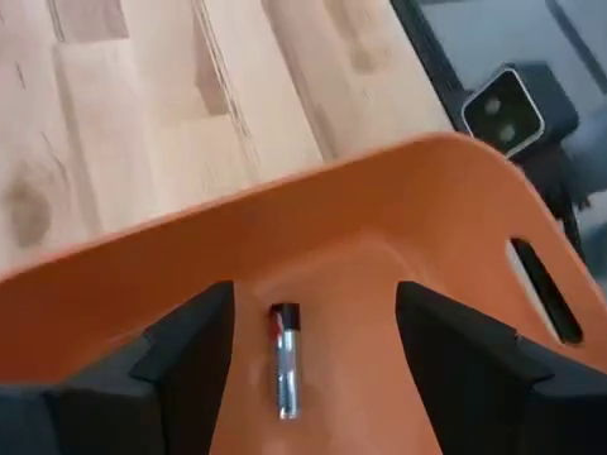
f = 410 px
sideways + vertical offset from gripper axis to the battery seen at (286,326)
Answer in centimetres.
Move the gripper 1.0 centimetres left and 5.1 centimetres down.
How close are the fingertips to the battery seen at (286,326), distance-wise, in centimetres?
That's about 8.5 centimetres.
